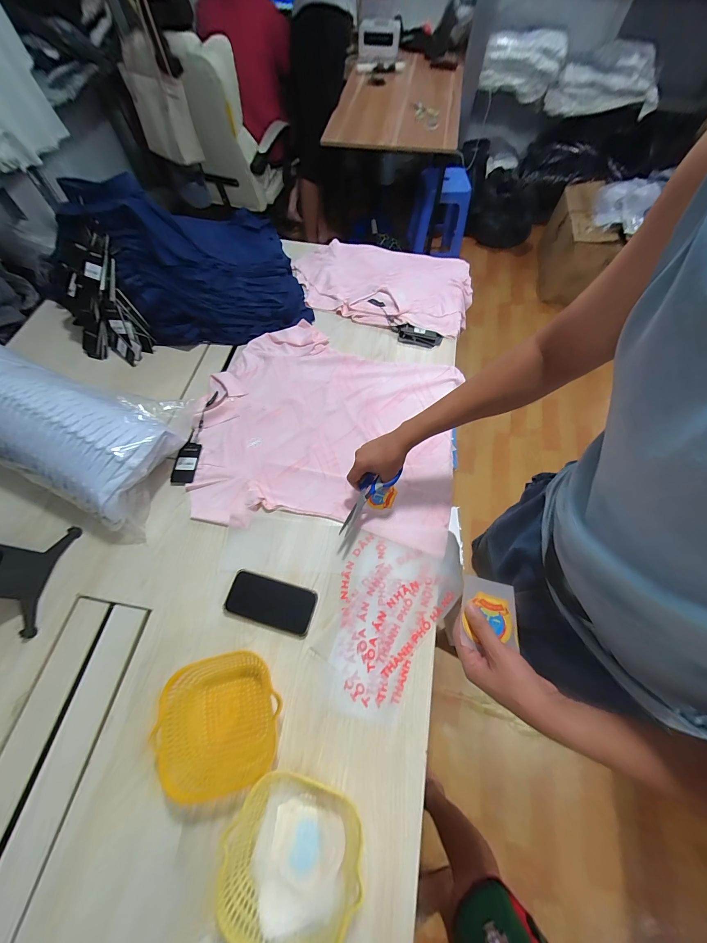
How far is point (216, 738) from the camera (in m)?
0.469
